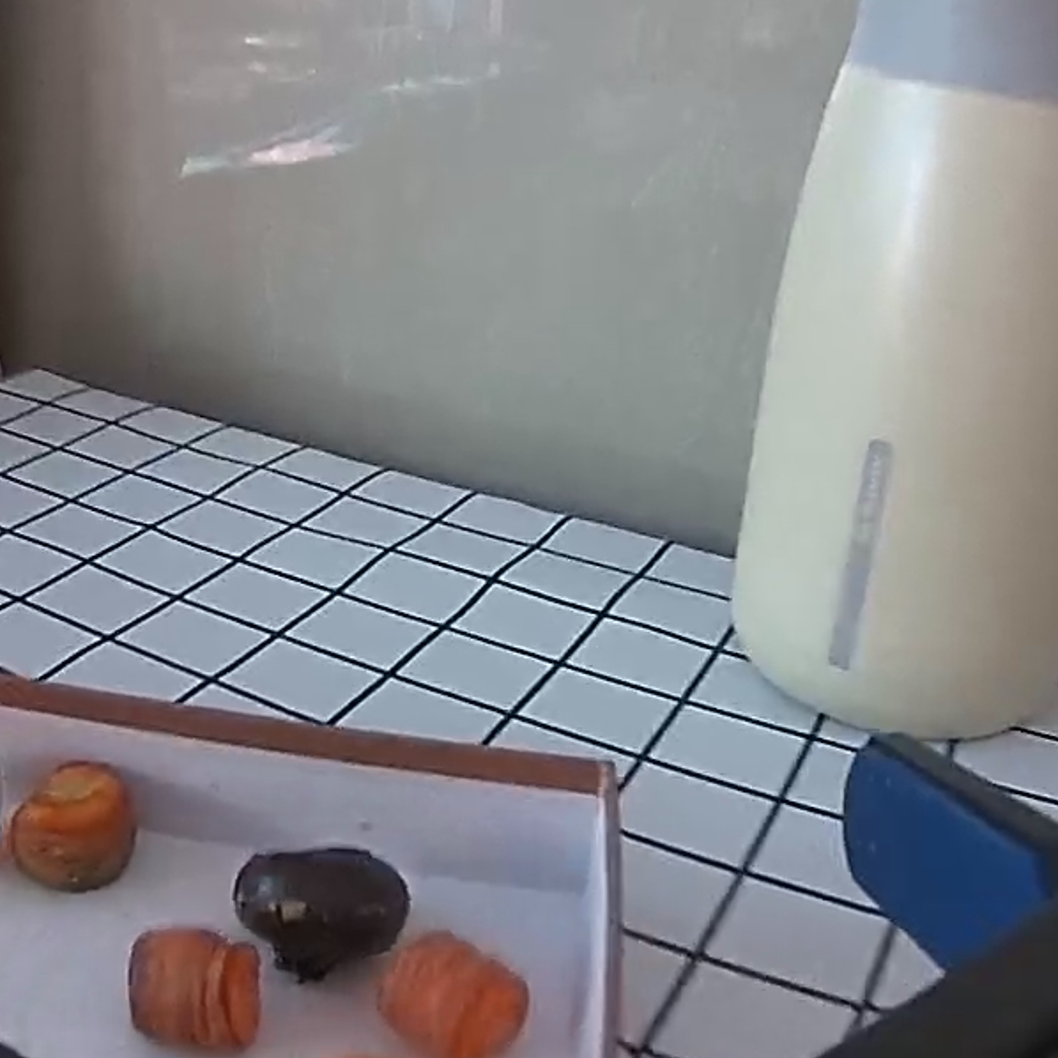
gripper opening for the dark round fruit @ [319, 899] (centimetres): 4
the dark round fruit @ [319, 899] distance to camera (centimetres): 30
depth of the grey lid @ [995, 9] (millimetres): 363
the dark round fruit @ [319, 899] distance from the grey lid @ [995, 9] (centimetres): 32
